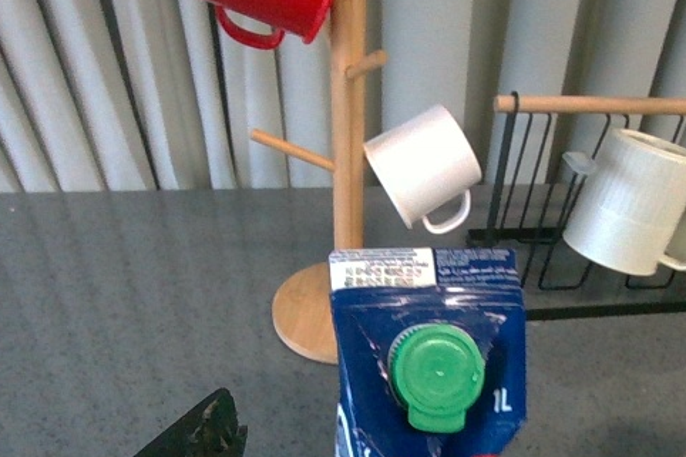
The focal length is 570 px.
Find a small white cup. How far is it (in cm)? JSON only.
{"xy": [423, 161], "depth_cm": 39.9}
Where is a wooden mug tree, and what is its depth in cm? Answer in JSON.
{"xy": [303, 325], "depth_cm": 45.8}
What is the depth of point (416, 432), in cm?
18.1
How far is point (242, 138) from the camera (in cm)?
61.9
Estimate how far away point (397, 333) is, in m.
0.187
